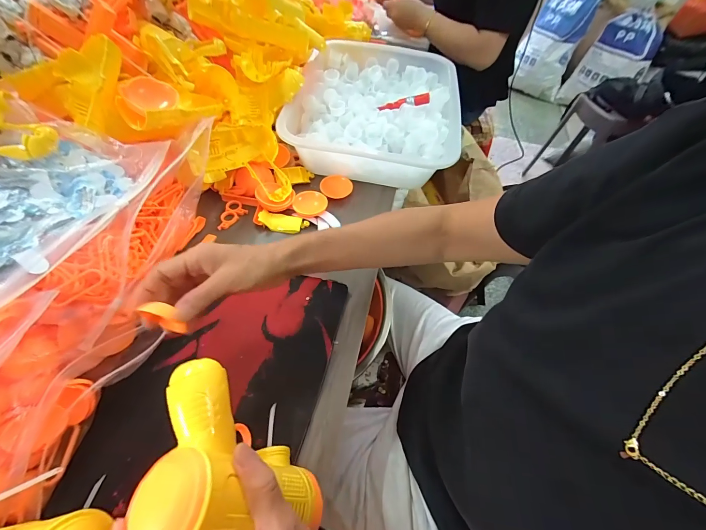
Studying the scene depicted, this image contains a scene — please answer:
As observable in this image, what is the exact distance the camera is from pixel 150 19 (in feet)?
1.819

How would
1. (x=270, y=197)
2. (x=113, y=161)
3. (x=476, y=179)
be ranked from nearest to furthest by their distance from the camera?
1. (x=113, y=161)
2. (x=270, y=197)
3. (x=476, y=179)

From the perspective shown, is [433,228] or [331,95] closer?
[433,228]

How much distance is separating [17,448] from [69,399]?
0.047 m

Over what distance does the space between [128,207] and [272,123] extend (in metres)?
0.266

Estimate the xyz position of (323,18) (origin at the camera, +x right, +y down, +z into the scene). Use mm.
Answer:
(-69, -572, 713)

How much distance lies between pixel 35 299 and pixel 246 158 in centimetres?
31.7

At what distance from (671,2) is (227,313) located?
2829mm

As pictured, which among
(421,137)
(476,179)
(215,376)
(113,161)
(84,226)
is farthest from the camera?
(476,179)

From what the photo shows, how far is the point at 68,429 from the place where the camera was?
1.015ft

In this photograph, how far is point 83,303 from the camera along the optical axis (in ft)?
1.113

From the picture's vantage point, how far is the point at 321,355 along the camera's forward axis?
1.417 ft

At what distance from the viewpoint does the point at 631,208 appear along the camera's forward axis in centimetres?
19.1

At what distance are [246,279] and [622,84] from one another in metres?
1.698

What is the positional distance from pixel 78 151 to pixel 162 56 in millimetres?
202

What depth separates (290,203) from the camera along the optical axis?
492 millimetres

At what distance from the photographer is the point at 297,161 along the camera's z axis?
0.568 metres

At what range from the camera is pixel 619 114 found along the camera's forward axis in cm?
119.8

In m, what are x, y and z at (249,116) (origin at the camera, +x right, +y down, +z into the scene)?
(-0.173, -0.247, 0.513)

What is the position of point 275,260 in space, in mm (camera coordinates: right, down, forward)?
(-77, -5, 305)

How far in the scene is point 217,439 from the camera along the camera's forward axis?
21.0cm

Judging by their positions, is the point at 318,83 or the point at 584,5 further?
the point at 584,5

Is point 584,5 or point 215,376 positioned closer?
point 215,376
